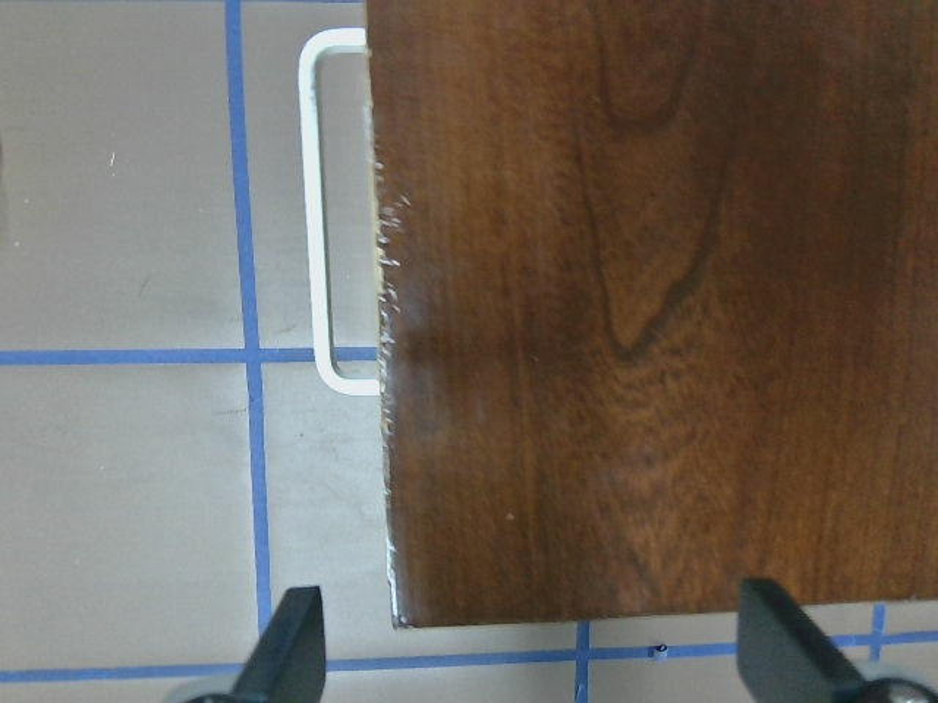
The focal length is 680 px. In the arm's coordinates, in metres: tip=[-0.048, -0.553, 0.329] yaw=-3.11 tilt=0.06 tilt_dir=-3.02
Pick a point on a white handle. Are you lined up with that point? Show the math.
White handle: pixel (315, 214)
Spot straight below the gripper: (487, 462)
Offset right in the picture: about -0.099 m
Offset up in the picture: about 0.122 m
Picture right, in the arm's axes = (cos(yaw), sin(yaw)) = (cos(-3.11), sin(-3.11)) = (-1.000, -0.032)
Picture up, in the arm's axes = (-sin(yaw), cos(yaw)) = (0.032, -1.000)
Move = offset right * picture right + offset up * picture up = -0.099 * (-1.000, -0.032) + 0.122 * (0.032, -1.000) = (0.103, -0.119) m
Goal = tip + move = (-0.048, -0.553) + (0.103, -0.119) = (0.055, -0.672) m
Distance to move = sqrt(0.103^2 + (-0.119)^2) = 0.157 m
Lined up (within 0.02 m)? 0.157 >= 0.02, so no
